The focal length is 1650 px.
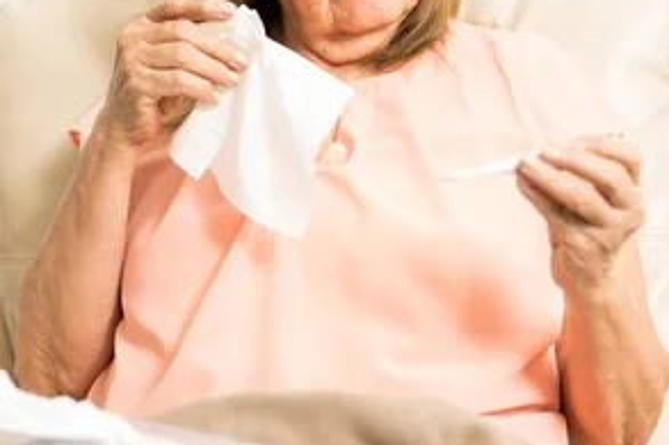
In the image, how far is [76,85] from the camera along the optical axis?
5.90 ft

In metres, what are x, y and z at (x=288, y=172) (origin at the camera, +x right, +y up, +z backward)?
(-0.04, 0.04, -1.45)

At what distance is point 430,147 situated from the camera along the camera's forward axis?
1.56 meters

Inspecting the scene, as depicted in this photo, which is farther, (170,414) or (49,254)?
(49,254)

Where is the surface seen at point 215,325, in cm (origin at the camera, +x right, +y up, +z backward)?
(-11, -9, -150)

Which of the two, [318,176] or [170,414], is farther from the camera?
[318,176]

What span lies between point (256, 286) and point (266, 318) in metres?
0.03

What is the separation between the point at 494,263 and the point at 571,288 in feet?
0.36

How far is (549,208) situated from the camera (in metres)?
1.31

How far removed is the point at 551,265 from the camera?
4.62ft

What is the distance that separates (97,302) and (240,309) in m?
0.15

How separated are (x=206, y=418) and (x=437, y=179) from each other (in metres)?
0.37

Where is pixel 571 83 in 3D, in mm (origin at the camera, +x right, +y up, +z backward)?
(232, 136, -1608)

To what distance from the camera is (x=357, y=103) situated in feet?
5.23

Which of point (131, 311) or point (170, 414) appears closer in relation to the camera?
point (170, 414)

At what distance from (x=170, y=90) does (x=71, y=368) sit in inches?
12.1

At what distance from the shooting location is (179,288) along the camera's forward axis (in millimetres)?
1542

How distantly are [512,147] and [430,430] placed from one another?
1.36ft

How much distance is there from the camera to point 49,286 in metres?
1.58

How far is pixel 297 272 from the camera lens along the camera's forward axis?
59.1 inches

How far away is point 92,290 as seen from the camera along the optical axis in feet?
5.13
